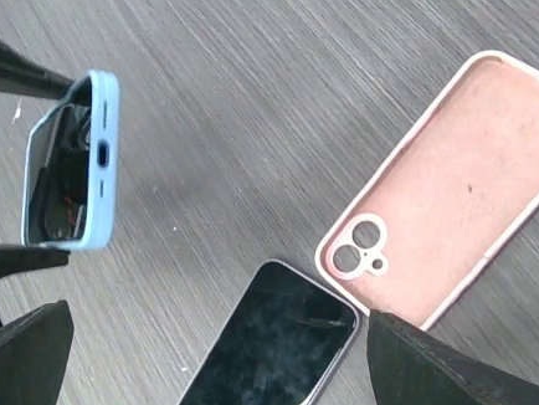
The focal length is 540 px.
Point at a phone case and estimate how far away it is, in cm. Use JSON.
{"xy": [499, 138], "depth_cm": 28.2}
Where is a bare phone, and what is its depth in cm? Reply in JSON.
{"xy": [287, 334], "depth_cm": 31.8}
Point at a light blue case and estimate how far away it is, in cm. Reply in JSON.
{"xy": [104, 121], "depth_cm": 21.8}
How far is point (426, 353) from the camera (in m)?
0.107
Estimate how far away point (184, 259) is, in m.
0.366
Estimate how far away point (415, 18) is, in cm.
31.4
